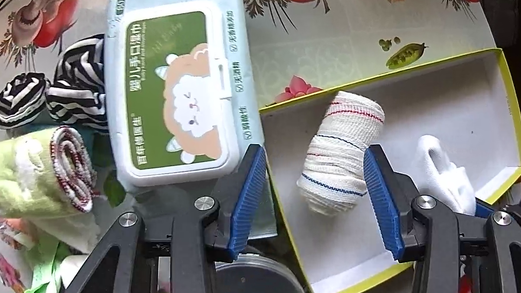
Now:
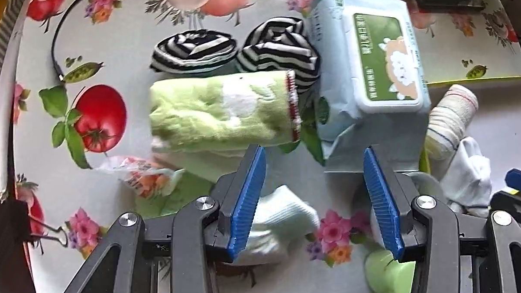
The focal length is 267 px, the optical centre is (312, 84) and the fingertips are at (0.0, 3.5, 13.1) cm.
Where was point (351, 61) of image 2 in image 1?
[116, 106]
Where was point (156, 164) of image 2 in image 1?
[10, 225]
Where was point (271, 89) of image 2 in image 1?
[41, 158]
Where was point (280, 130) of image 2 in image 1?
[64, 203]
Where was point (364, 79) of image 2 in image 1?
[129, 135]
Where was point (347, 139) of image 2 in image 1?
[141, 210]
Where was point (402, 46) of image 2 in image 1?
[200, 62]
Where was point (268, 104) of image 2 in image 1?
[41, 176]
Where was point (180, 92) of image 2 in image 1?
out of view
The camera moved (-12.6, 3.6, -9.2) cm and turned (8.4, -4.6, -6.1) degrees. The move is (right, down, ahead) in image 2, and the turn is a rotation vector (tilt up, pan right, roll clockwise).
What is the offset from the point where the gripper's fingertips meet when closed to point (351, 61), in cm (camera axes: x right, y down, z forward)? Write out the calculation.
Same point in image 1: (116, 106)
Lens distortion: too large to triangulate
Estimated depth: about 20.9 cm
Right of the camera = (x - centre x) * depth / focal length = (351 - 312) * 20.9 / 267 = 3.1 cm
Down from the camera = (y - centre y) * depth / focal length = (61 - 84) * 20.9 / 267 = -1.8 cm
Offset = (right, down, depth) - fingertips = (3.1, -1.8, 20.9) - (0.0, 3.5, 13.1) = (3.1, -5.3, 7.8) cm
Would the fingertips close on that exact spot? no
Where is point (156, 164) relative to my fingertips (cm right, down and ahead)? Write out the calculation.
Same point in image 1: (10, 225)
Lens distortion: too large to triangulate
Estimated depth: about 17.0 cm
Right of the camera: about -11.8 cm
Down from the camera: about 6.1 cm
Offset = (right, down, depth) - fingertips = (-11.8, 6.1, 17.0) - (0.0, 3.5, 13.1) = (-11.8, 2.6, 3.9) cm
Would the fingertips close on that exact spot? no
